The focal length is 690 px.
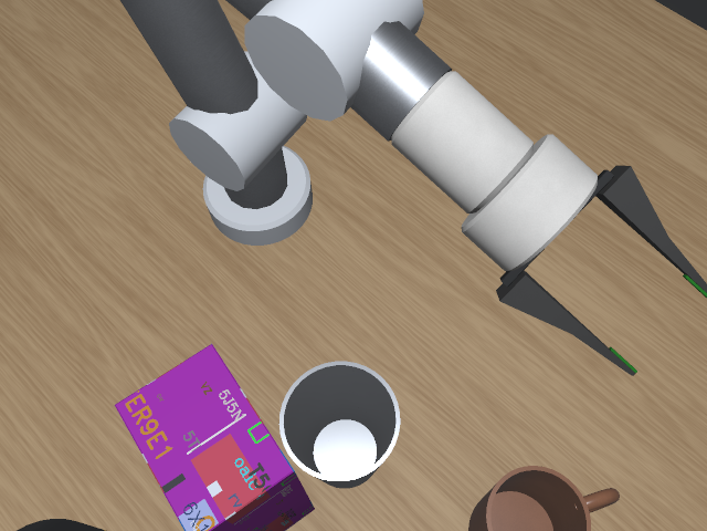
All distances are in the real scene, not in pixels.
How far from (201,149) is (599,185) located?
30.2 cm

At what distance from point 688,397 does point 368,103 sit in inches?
15.09

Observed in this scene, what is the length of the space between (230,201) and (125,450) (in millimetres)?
231

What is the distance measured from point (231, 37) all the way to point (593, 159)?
15.09 inches

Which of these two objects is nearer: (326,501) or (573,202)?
(573,202)

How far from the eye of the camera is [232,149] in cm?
52.2

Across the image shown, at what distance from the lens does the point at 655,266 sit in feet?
2.08

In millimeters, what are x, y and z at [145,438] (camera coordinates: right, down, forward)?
(-122, 102, 410)

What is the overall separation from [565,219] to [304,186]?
1.007 feet

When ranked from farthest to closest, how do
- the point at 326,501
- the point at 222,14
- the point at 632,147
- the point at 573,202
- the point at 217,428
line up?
the point at 632,147 > the point at 326,501 > the point at 222,14 > the point at 217,428 > the point at 573,202

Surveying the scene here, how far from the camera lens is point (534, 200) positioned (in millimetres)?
385

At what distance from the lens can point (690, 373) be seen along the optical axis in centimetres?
58.6

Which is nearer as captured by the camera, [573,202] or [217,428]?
[573,202]

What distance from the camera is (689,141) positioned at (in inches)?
27.38

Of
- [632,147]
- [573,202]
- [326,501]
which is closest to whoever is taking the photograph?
[573,202]

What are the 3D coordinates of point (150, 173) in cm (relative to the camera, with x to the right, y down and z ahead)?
(-20.1, -9.2, 69.2)

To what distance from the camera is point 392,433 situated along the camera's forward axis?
18.64 inches

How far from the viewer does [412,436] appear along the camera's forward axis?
568 mm

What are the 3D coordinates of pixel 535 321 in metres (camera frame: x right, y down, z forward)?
(0.162, 0.050, 0.611)

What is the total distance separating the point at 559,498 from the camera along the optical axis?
49.0 cm

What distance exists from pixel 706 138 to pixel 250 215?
467 millimetres

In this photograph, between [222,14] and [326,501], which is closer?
[222,14]

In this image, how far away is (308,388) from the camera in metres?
0.50
